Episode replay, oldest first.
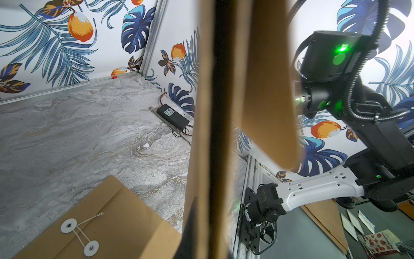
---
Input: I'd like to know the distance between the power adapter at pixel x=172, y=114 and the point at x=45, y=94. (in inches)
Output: 16.1 inches
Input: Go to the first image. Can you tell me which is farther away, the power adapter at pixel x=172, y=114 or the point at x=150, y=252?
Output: the power adapter at pixel x=172, y=114
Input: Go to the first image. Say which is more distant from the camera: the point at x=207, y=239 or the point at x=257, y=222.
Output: the point at x=257, y=222
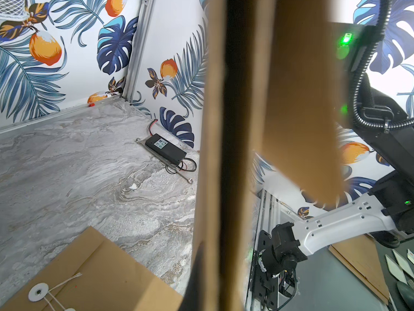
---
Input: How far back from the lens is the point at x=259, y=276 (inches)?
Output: 20.4 inches
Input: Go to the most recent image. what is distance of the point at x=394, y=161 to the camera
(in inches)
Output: 10.7 inches
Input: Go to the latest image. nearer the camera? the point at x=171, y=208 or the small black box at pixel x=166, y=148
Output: the point at x=171, y=208
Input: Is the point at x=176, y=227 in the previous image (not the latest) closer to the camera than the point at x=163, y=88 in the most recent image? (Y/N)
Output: Y
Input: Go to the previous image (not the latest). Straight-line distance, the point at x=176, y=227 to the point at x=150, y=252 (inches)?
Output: 3.1 inches
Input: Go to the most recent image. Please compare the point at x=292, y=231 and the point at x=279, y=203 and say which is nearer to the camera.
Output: the point at x=292, y=231
